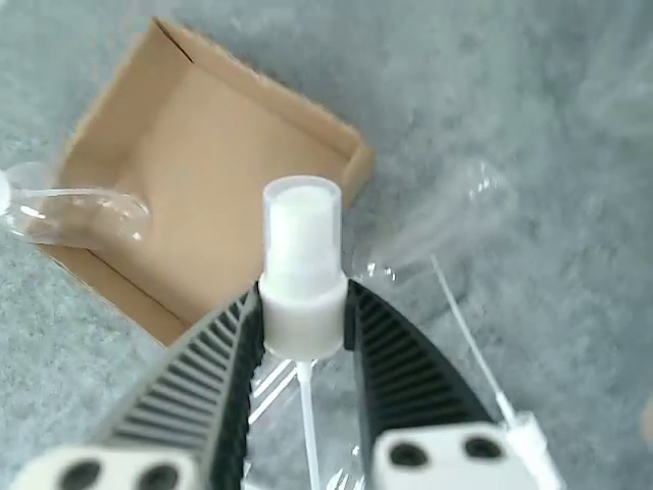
The depth of the spot at pixel 595,103 is 26.3 cm.
Measured from the camera, the spot at pixel 95,354 is 32.0 cm away.
Given the spot at pixel 161,407 and the spot at pixel 499,310, the farther one from the lens is the spot at pixel 499,310.
The spot at pixel 617,233 lies at roughly 25.9 cm from the camera.
Measured from the camera, the spot at pixel 135,68 is 27.4 cm away.
